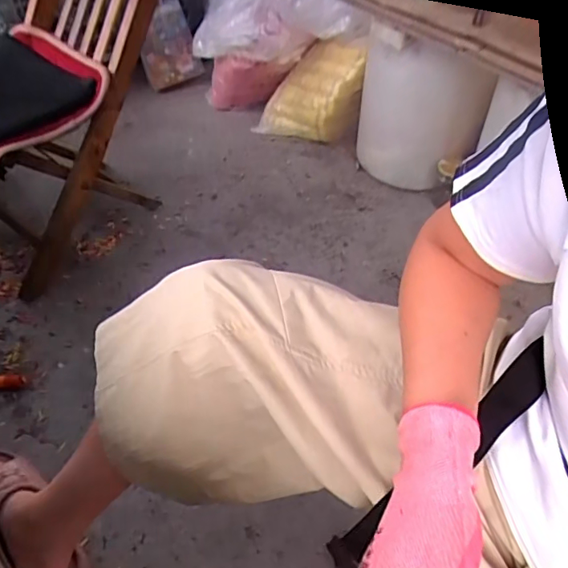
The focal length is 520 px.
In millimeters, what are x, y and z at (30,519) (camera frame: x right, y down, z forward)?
(-300, 278, 608)

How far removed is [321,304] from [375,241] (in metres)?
0.804

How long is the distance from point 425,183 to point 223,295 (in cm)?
98.7

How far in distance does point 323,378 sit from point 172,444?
198mm

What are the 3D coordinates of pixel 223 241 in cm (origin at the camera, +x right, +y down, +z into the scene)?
(-14.8, -10.5, 125.9)

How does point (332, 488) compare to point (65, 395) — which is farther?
point (65, 395)

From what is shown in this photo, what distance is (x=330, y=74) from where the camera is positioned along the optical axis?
1.378 metres

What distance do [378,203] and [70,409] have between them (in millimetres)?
885

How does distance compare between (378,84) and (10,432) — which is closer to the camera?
(10,432)

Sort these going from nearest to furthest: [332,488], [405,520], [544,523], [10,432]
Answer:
1. [405,520]
2. [544,523]
3. [332,488]
4. [10,432]

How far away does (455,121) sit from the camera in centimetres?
122.8

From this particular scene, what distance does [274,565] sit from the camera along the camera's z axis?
81.8 centimetres

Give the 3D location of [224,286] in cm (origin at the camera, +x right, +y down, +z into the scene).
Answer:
(-5.8, 0.2, 50.1)

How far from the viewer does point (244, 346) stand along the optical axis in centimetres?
49.3

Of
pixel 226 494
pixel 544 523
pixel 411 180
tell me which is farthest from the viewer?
pixel 411 180

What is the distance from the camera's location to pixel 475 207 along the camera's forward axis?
1.135ft

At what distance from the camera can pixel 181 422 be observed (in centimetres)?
54.7

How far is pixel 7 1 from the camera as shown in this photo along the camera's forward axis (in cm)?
137.7

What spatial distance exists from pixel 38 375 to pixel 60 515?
467mm

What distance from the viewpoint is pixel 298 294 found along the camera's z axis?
50.9 cm

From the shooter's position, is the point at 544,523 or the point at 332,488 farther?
the point at 332,488

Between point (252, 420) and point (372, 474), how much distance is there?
16.3 cm

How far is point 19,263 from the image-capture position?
1.185 meters
